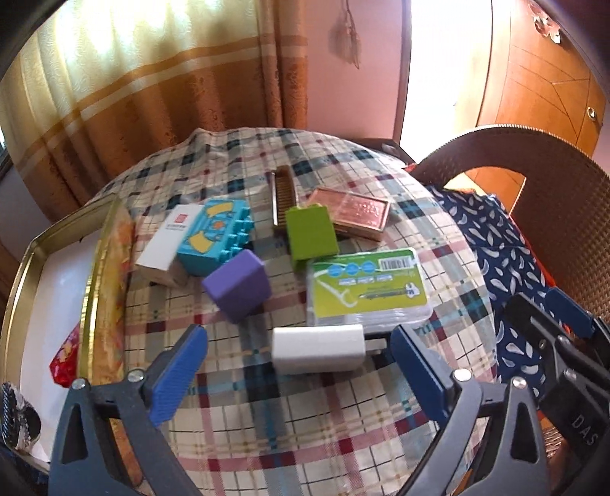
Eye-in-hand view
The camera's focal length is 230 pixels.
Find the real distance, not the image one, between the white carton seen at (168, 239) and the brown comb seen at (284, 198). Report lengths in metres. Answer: Roughly 0.113 m.
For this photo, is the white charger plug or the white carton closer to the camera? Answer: The white charger plug.
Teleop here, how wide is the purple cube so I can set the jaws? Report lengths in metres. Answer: Roughly 0.037 m.
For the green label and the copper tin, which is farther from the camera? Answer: The copper tin.
